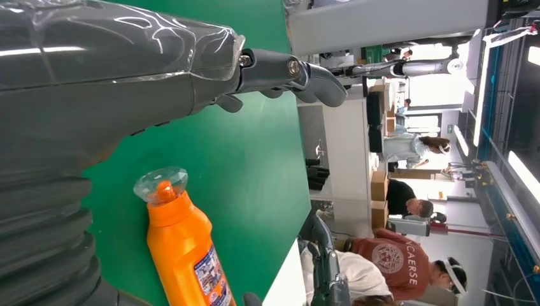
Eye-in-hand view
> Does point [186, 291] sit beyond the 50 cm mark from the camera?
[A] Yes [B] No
B
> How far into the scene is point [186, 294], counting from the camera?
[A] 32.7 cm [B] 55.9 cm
A
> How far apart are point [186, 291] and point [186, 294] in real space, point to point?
0.4 cm.
